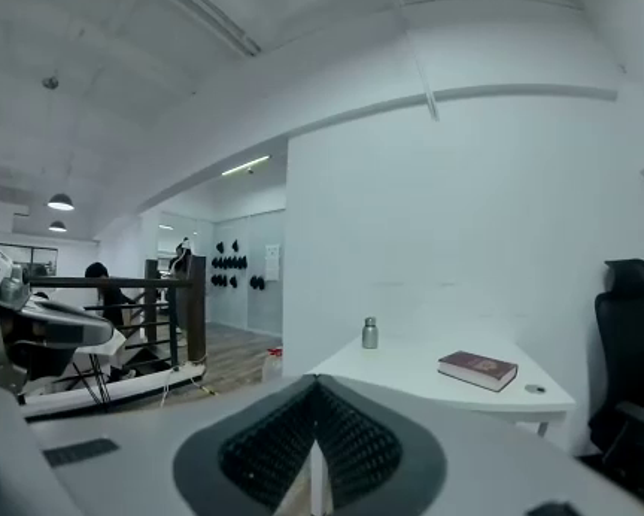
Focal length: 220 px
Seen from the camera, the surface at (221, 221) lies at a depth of 16.9 feet.
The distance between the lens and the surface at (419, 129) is 3.9 feet.
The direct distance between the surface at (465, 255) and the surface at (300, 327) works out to 3.5 feet.
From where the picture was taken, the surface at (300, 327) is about 4.8 feet away.
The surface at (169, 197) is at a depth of 9.4 feet.
